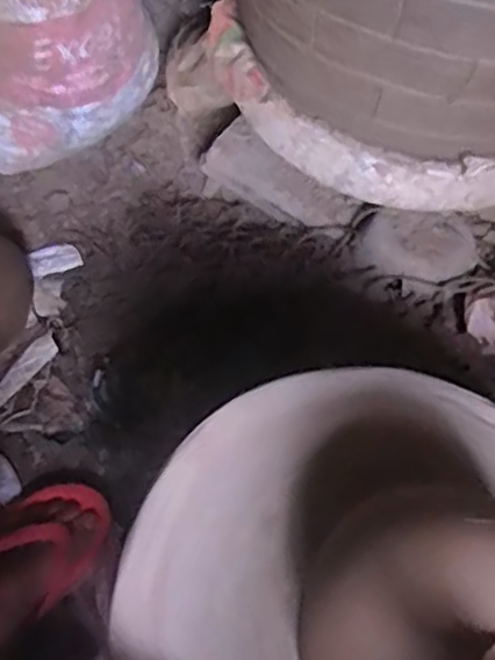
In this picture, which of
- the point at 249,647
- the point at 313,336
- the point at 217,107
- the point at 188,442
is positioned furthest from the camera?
the point at 217,107

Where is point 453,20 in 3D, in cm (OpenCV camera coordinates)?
(14.7, -22.4, 52.6)

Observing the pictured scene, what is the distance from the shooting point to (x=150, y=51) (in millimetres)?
963

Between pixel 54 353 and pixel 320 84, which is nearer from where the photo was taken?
pixel 320 84

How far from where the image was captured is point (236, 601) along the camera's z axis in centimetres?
45.7

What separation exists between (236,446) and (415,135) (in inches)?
13.37

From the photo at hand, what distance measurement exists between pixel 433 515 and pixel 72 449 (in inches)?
18.48

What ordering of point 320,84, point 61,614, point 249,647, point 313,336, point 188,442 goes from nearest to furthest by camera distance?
point 249,647 < point 188,442 < point 320,84 < point 61,614 < point 313,336

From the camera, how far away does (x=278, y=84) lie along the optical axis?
2.324ft

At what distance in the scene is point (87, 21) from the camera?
80.4 cm

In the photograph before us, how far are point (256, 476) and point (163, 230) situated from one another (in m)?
0.496

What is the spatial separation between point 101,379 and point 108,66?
391mm

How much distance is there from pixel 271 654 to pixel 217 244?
1.704 feet

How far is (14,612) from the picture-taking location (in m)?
0.663

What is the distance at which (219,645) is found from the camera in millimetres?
446

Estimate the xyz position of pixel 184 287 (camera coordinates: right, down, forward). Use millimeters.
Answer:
(-76, -51, 851)

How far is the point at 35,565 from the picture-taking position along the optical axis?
67.6 cm

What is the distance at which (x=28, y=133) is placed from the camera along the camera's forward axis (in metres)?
0.906

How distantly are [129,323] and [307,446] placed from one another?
1.315 feet

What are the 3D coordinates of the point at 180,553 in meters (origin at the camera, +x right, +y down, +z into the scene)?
(-0.043, 0.138, 0.461)

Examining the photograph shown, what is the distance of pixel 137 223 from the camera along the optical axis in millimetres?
942

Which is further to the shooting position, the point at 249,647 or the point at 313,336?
the point at 313,336

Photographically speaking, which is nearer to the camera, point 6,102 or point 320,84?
point 320,84
